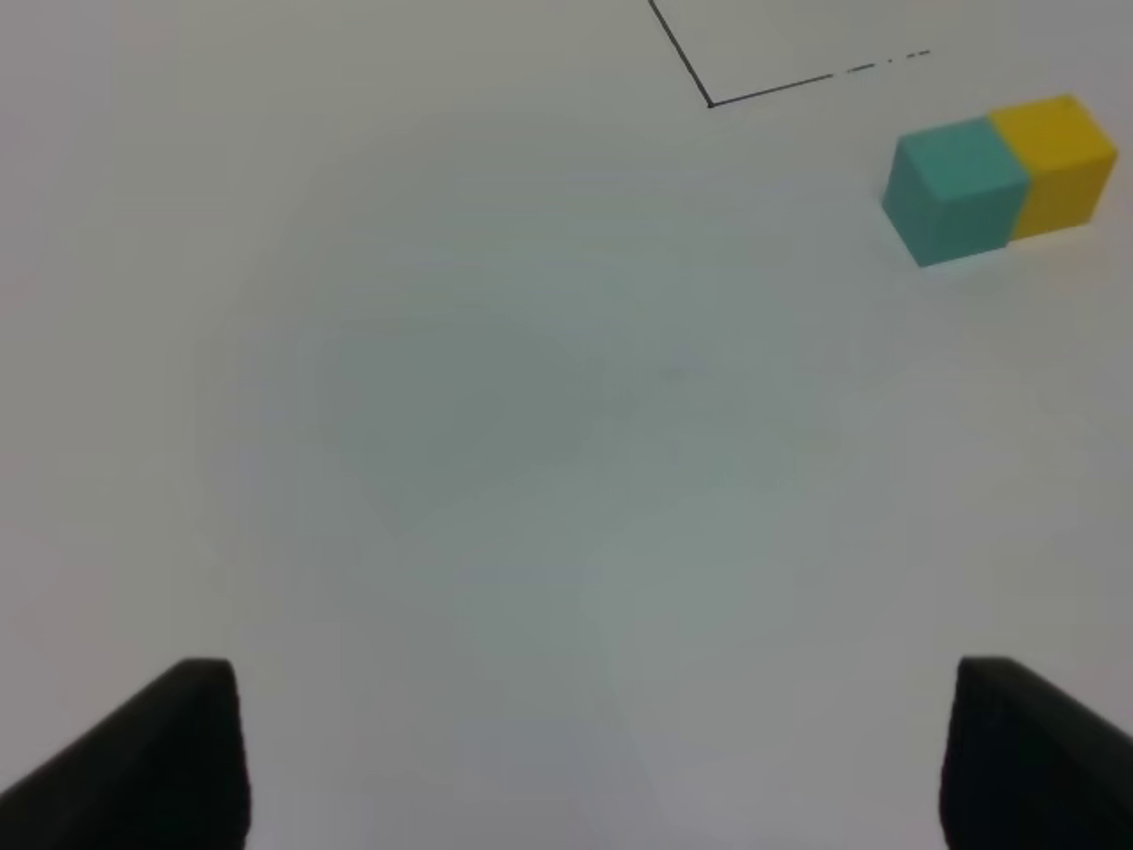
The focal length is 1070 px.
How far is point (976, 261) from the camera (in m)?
0.46
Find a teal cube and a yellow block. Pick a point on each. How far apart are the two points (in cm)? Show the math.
Teal cube: pixel (958, 190), depth ≈ 44.3 cm
Yellow block: pixel (1055, 140), depth ≈ 45.3 cm
Offset in the image plane ≈ 4.9 cm
Depth offset = 45.3 - 44.3 = 1.0 cm
Distance = √(offset in the image plane² + depth offset²) = √(4.9² + 1.0²) = 5.0 cm
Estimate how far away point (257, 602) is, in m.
0.39
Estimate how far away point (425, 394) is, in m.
0.44
